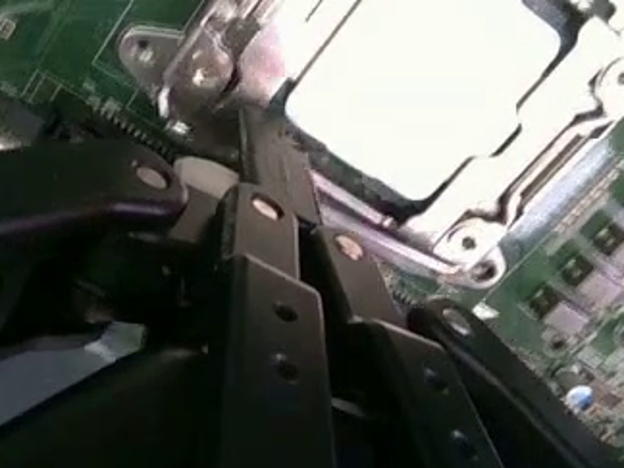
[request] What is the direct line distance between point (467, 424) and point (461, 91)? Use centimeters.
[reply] 8.4 centimetres.
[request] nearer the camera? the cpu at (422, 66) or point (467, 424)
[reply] Point (467, 424).
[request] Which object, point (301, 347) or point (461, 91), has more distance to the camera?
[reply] Point (461, 91).
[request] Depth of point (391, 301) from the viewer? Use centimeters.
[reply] 11.9 centimetres.
